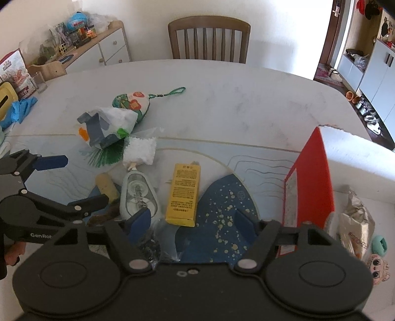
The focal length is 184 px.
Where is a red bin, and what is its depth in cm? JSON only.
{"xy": [310, 187], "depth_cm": 14.9}
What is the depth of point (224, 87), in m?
0.37
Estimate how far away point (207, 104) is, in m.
0.34
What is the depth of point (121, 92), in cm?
38.5
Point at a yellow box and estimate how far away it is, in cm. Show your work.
Pixel: (183, 194)
Endpoints: (169, 193), (198, 196)
Apparent size = sqrt((198 - 169)^2 + (196 - 193)^2) = 29 px
Real size ≈ 3.3 cm
Distance from the camera = focal length * real size / apparent size = 184 * 3.3 / 29 = 20.9 cm
